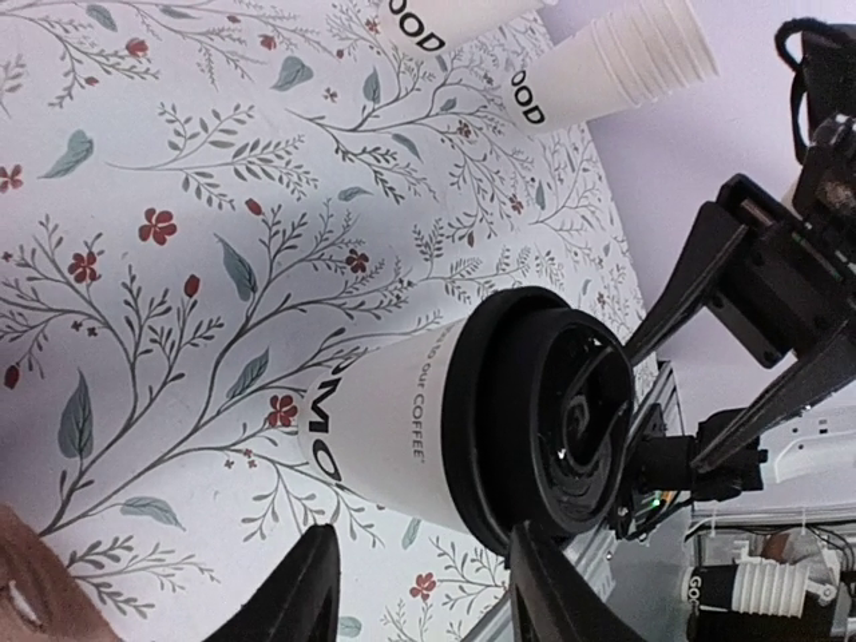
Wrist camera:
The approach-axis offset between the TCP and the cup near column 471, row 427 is 2.6cm.
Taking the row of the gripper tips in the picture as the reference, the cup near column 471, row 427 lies above it.
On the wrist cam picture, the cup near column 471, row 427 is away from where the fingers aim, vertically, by 1.4cm up.
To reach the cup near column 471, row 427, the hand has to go right.
